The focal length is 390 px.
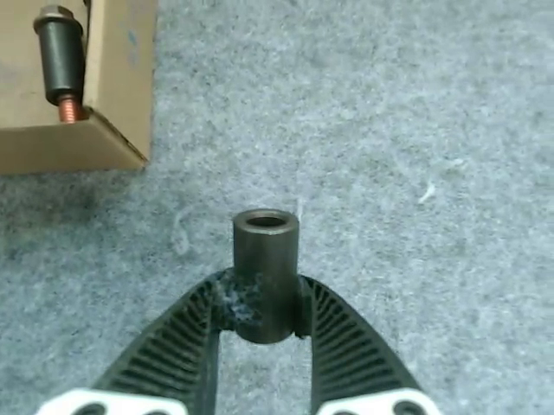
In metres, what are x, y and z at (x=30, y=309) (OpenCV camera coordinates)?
(-0.110, 0.044, 0.169)

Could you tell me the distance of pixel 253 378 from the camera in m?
0.161

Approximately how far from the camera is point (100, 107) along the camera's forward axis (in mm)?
136

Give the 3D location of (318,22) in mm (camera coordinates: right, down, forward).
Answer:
(16, -94, 199)

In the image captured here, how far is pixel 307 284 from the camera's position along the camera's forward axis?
0.387 ft

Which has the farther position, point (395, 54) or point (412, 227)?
point (395, 54)

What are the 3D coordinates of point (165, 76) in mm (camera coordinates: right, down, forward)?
(-60, -65, 194)

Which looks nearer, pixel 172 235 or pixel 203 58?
pixel 172 235

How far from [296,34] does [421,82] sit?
67mm

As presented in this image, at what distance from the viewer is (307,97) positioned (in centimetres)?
19.0

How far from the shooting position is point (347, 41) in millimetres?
197

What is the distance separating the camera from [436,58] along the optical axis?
19.4 cm

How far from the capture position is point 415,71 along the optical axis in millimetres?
192

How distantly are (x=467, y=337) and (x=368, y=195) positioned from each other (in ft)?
0.236

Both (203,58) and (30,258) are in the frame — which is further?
(203,58)

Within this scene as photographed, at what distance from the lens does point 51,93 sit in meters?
0.176

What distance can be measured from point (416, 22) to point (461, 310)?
0.142 metres

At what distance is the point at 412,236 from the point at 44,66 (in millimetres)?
184

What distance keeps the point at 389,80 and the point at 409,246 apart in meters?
0.082

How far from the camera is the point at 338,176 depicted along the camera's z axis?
18.0 cm

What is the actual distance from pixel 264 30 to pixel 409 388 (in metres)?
0.178
